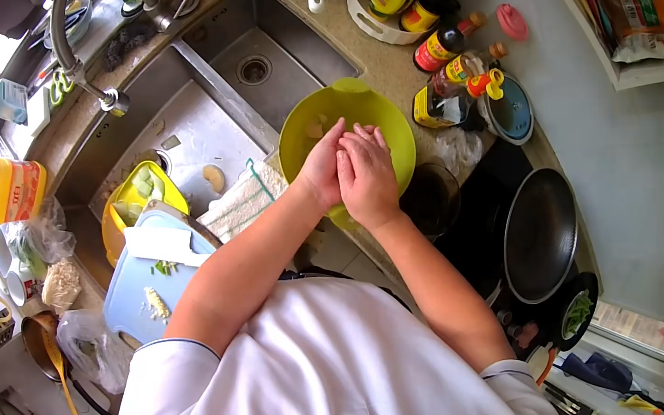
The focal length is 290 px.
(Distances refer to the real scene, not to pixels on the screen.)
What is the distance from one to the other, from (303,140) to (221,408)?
45.4 centimetres

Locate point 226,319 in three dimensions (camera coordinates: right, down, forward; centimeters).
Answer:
(-12.7, 13.3, 30.5)

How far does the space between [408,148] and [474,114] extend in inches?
9.25

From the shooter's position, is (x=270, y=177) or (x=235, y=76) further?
(x=235, y=76)

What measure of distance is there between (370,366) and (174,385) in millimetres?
188

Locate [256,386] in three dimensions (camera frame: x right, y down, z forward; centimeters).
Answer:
(-6.5, 15.3, 20.2)

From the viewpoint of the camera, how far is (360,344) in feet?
0.918

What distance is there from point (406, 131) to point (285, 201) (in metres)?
0.265

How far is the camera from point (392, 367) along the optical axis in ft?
0.808

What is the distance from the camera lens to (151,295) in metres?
0.489

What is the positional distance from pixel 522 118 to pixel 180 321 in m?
0.798

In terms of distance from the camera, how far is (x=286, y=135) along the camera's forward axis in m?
0.464

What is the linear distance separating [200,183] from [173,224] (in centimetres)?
26.2

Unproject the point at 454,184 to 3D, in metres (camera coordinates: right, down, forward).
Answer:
(0.256, -0.049, 0.558)

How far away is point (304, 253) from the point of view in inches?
50.45

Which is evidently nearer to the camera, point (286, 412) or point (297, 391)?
point (286, 412)

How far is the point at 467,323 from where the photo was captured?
32.5 cm

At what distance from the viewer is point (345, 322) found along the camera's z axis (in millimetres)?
312

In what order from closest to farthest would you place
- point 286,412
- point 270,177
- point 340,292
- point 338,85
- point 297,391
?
1. point 286,412
2. point 297,391
3. point 340,292
4. point 338,85
5. point 270,177

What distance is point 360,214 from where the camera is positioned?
39.3 cm

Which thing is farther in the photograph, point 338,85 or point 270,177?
point 270,177

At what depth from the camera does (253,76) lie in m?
0.799

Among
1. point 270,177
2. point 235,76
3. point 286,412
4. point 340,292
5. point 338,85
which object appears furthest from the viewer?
point 235,76
